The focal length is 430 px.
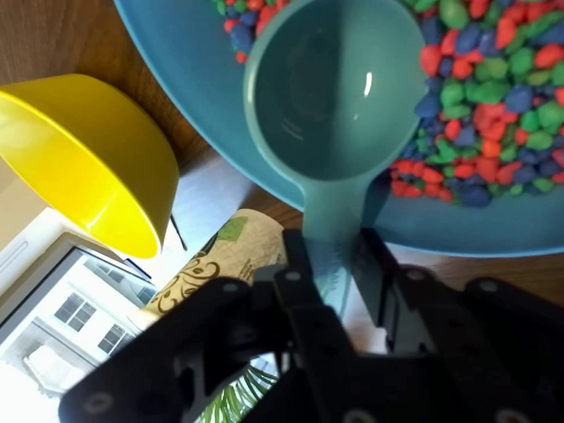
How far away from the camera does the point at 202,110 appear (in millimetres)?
174

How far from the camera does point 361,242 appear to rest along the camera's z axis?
16.3cm

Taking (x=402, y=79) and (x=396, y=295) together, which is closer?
(x=396, y=295)

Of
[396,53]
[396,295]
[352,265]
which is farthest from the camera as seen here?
[352,265]

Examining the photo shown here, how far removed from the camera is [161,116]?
0.312 m

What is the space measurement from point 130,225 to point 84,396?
33.3 cm

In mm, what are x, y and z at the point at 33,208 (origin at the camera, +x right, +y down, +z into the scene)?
(-914, -12, 1524)

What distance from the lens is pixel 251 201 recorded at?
339 millimetres

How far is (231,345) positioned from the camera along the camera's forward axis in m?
0.118

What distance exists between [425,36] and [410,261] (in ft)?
0.606

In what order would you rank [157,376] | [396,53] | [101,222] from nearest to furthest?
1. [157,376]
2. [396,53]
3. [101,222]

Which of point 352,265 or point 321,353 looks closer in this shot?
point 321,353

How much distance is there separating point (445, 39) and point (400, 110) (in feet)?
0.085

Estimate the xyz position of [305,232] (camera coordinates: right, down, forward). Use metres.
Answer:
(0.008, 0.008, 0.163)

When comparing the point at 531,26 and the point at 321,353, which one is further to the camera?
the point at 531,26

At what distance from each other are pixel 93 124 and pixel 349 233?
0.191 m

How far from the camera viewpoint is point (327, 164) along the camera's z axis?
0.520ft

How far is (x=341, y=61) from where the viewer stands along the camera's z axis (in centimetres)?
15.7

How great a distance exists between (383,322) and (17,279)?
5.563 ft

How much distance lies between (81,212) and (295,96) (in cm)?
31.7

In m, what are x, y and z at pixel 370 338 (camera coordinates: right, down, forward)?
(0.087, 0.126, 0.434)

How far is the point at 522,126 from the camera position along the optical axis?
0.485 feet

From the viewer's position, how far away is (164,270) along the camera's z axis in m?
0.598
